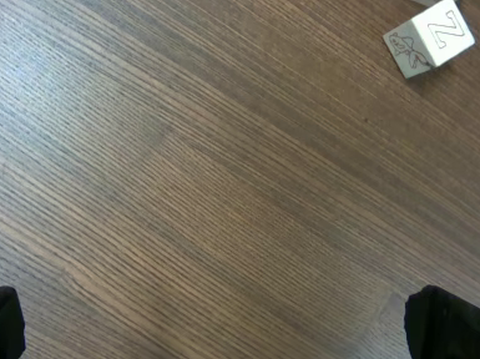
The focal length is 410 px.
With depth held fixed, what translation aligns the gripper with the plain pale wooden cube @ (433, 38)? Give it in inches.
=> 5 inches to the right and 1 inch up
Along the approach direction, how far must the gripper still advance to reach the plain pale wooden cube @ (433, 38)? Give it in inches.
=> approx. 6 inches
